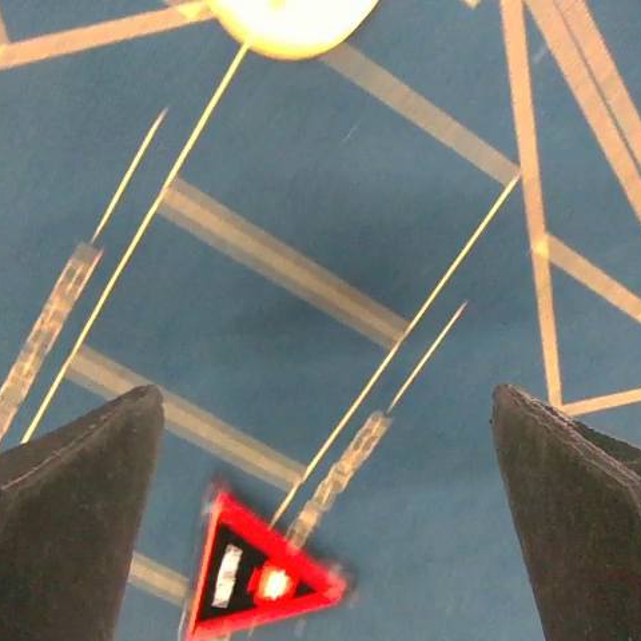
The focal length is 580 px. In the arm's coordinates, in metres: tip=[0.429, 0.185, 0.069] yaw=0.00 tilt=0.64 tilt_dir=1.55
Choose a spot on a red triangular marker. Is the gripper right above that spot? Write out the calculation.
Red triangular marker: pixel (265, 584)
Spot straight below the gripper: (320, 382)
Offset right in the picture ≈ -0.020 m
Offset up in the picture ≈ -0.077 m
Picture right, in the arm's axes = (cos(yaw), sin(yaw)) = (cos(0.00), sin(0.00)) = (1.000, 0.000)
Picture up, in the arm's axes = (-sin(yaw), cos(yaw)) = (0.000, 1.000)
Move = offset right × picture right + offset up × picture up = -0.020 × (1.000, 0.000) + (-0.077) × (0.000, 1.000) = (-0.020, -0.077) m
Goal = tip + move = (0.429, 0.185) + (-0.020, -0.077) = (0.409, 0.108) m
Length of the move = √((-0.020)² + (-0.077)²) = 0.080 m
Lined up (within 0.02 m)? 0.080 ≥ 0.02, so no
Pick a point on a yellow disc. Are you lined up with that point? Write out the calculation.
Yellow disc: pixel (291, 30)
Spot straight below the gripper: (320, 382)
Offset right in the picture ≈ -0.008 m
Offset up in the picture ≈ 0.105 m
Picture right, in the arm's axes = (cos(yaw), sin(yaw)) = (cos(0.00), sin(0.00)) = (1.000, 0.000)
Picture up, in the arm's axes = (-sin(yaw), cos(yaw)) = (0.000, 1.000)
Move = offset right × picture right + offset up × picture up = -0.008 × (1.000, 0.000) + 0.105 × (0.000, 1.000) = (-0.008, 0.105) m
Goal = tip + move = (0.429, 0.185) + (-0.008, 0.105) = (0.421, 0.290) m
Length of the move = √((-0.008)² + 0.105²) = 0.105 m
Lined up (within 0.02 m)? 0.105 ≥ 0.02, so no
